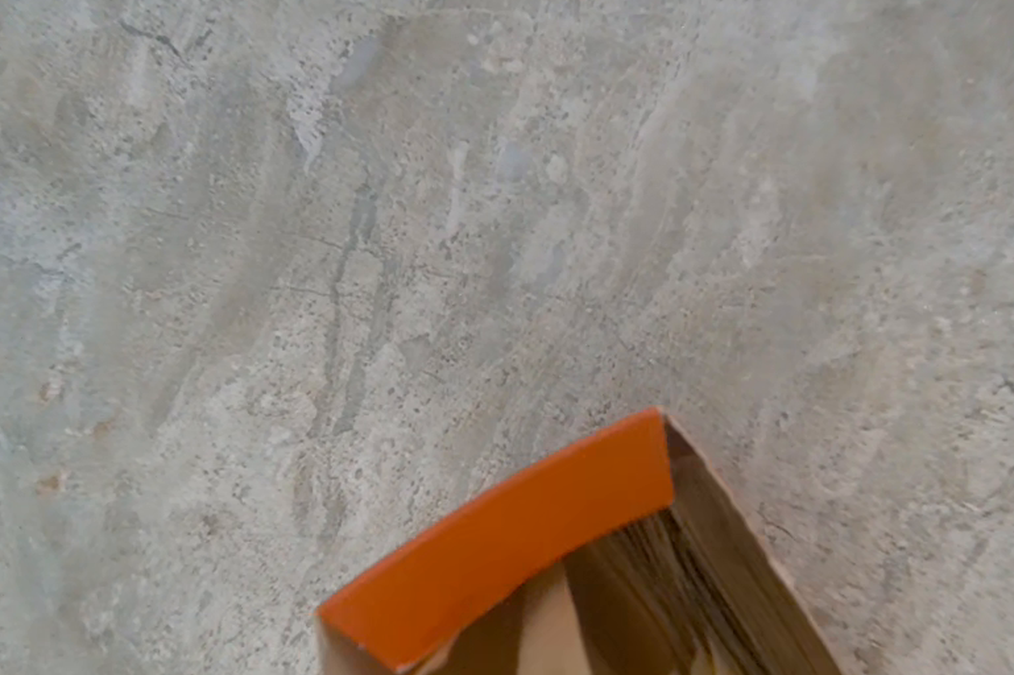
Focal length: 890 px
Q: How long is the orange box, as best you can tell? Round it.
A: approximately 0.05 m
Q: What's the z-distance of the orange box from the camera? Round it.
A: approximately 0.12 m
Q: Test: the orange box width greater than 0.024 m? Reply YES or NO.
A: NO
